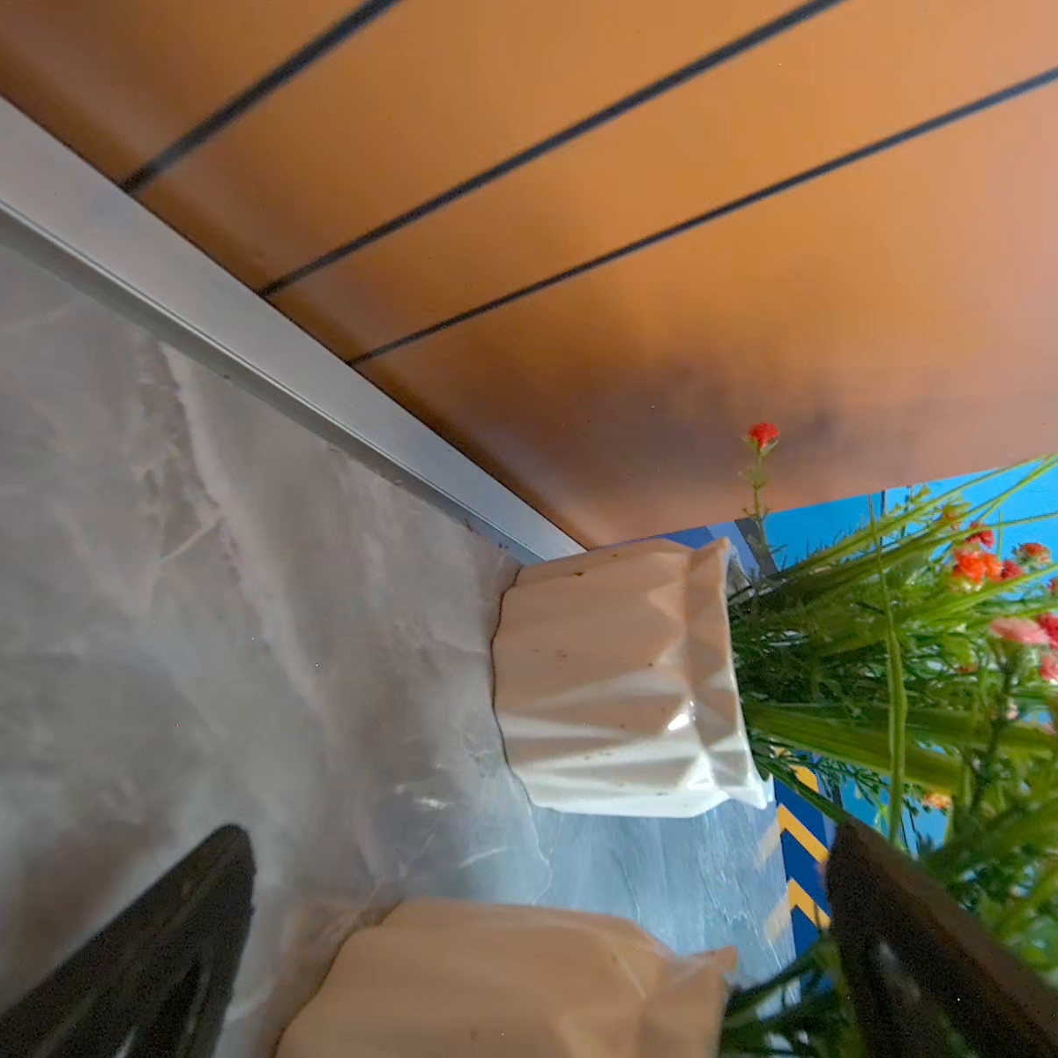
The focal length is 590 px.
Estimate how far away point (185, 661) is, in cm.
11.2
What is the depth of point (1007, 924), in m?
0.12
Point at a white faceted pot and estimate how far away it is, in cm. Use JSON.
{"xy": [612, 644], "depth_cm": 19.0}
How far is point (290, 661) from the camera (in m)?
0.13
